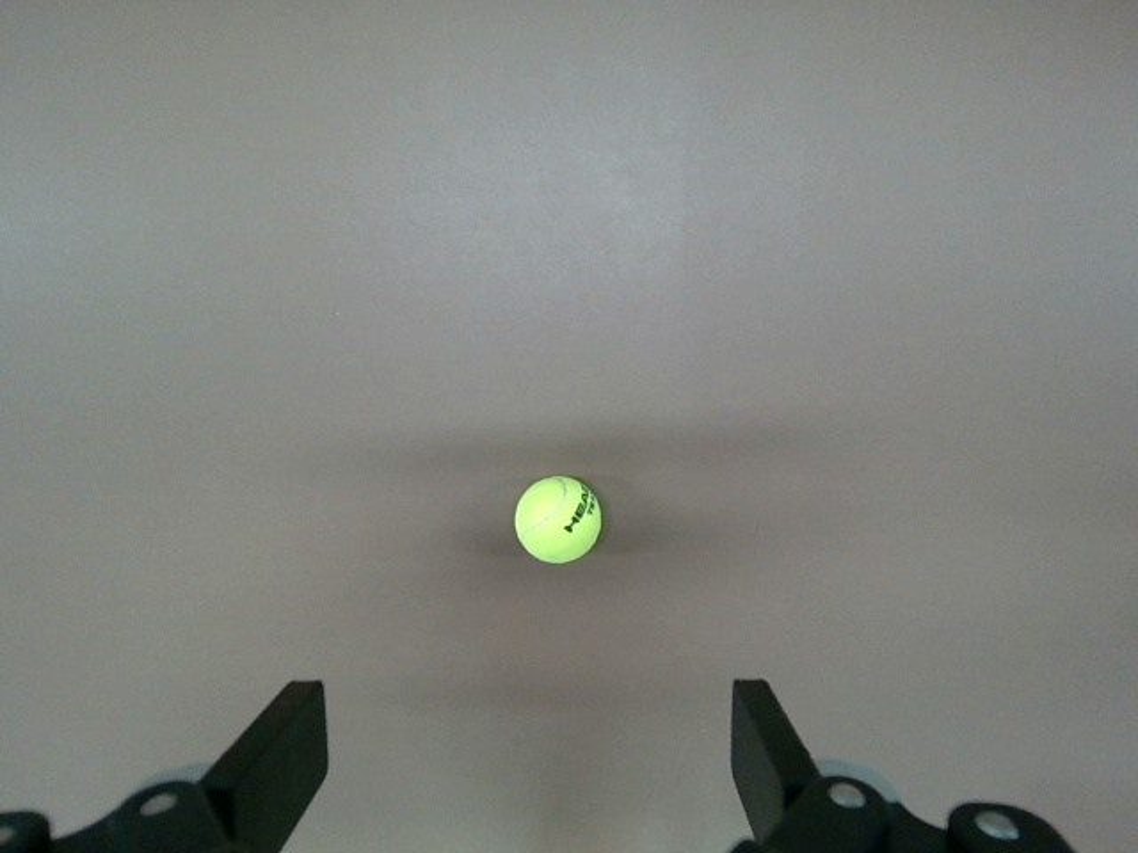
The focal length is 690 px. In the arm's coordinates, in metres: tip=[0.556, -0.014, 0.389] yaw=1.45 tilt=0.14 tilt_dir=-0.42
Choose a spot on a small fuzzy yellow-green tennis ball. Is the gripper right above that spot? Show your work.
Small fuzzy yellow-green tennis ball: at (559, 507)
Spot straight below the gripper: (582, 403)
Gap right in the picture ≈ -0.015 m
Gap up in the picture ≈ -0.059 m
Picture right, in the arm's axes = (cos(yaw), sin(yaw)) = (cos(1.45), sin(1.45)) = (0.121, 0.993)
Picture up, in the arm's axes = (-sin(yaw), cos(yaw)) = (-0.993, 0.121)
Move = gap right × picture right + gap up × picture up = -0.015 × (0.121, 0.993) + (-0.059) × (-0.993, 0.121) = (0.057, -0.022) m
Goal = tip + move = (0.556, -0.014) + (0.057, -0.022) = (0.613, -0.036) m
Distance to move = √(0.057² + (-0.022)²) = 0.061 m
Lined up (within 0.02 m)? 0.061 ≥ 0.02, so no
